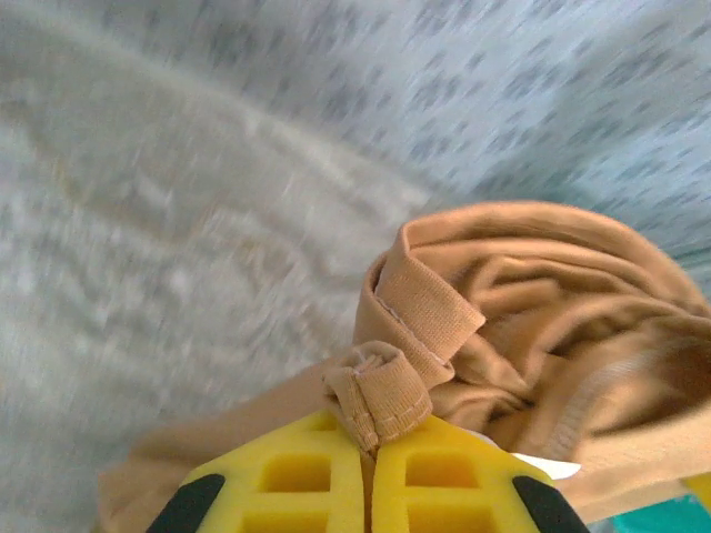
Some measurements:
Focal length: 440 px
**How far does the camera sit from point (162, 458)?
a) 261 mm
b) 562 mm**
a

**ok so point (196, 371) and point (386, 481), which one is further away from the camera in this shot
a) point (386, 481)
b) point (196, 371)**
b

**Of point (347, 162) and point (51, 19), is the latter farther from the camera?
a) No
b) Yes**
a

